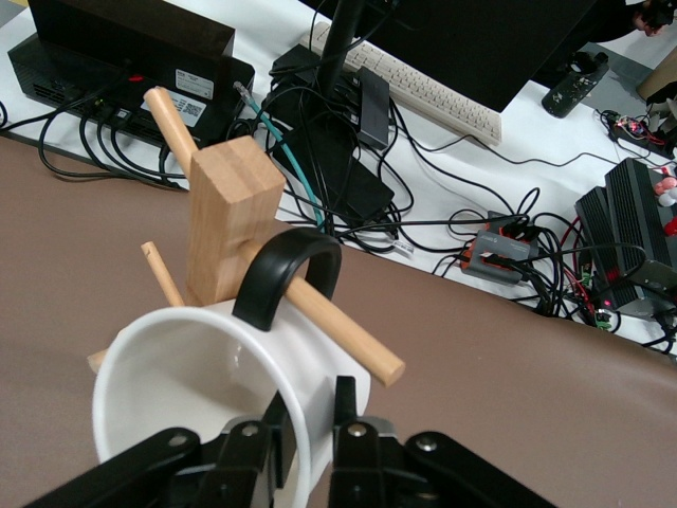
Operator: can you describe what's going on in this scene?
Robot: a white mug with a black handle hangs on a wooden stand with pegs, above a brown surface. behind it is a white desk cluttered with black cables, electronic boxes, a light keyboard and a dark monitor. black gripper fingers reach in from the bottom edge.
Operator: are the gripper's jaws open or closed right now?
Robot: the gripper is at least partly open, with a gap between its two black fingers.
Operator: Depth reading at the cup at (x=202, y=370)?
Robot: Around 20.7 centimetres
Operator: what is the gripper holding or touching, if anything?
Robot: its fingers are at the rim of the white mug, with one inside and one outside, though it's not clear if they're gripping it.
